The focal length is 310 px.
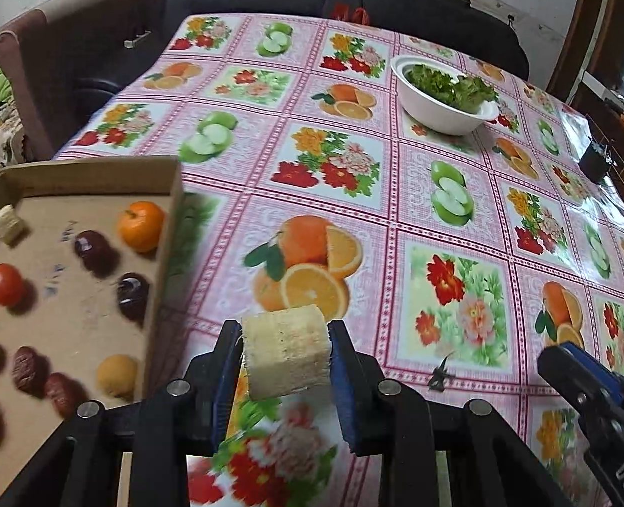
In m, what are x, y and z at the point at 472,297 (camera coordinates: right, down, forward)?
(0.128, 0.034, 0.218)

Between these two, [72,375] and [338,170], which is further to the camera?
[338,170]

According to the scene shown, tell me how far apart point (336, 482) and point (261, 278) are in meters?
0.14

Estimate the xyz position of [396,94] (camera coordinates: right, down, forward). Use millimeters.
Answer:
(123, -222, 382)

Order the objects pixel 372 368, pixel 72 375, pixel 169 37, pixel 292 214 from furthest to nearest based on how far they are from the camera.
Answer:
pixel 169 37, pixel 292 214, pixel 72 375, pixel 372 368

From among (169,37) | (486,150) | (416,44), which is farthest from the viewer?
(169,37)

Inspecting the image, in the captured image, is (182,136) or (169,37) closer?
(182,136)

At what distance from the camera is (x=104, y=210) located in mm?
213

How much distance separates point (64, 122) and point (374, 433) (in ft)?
4.87

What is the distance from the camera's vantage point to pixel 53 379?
0.12 meters

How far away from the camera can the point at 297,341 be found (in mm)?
108

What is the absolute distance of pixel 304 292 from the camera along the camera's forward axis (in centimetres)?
20.5

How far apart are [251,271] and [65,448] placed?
6.69 inches

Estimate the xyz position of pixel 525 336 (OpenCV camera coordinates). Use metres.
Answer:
(0.177, 0.068, 0.202)

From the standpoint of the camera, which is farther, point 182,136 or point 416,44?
point 416,44

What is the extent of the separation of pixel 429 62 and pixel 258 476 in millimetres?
491

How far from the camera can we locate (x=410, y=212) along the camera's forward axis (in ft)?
0.85

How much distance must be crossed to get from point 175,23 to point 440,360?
1674 millimetres

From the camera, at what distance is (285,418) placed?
15.6cm

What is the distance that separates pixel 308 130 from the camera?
1.006ft

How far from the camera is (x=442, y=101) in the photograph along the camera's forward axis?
0.31 m

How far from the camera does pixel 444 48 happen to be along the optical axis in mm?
426

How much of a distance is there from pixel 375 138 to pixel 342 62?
7.03 inches
